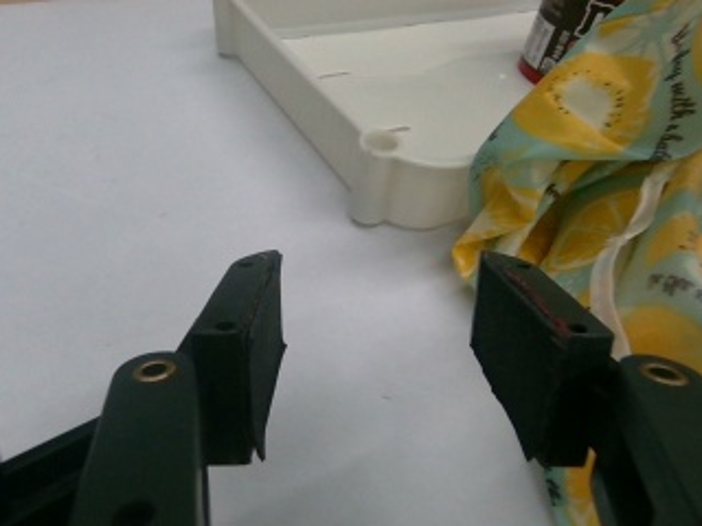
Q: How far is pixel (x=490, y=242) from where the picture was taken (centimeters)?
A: 17.5 centimeters
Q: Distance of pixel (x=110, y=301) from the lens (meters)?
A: 0.161 meters
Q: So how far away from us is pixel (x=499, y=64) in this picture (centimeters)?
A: 32.9 centimeters
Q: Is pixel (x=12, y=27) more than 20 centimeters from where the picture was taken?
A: Yes
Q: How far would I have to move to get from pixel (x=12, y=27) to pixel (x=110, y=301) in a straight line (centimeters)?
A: 23.2 centimeters
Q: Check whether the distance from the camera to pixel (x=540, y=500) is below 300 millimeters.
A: Yes
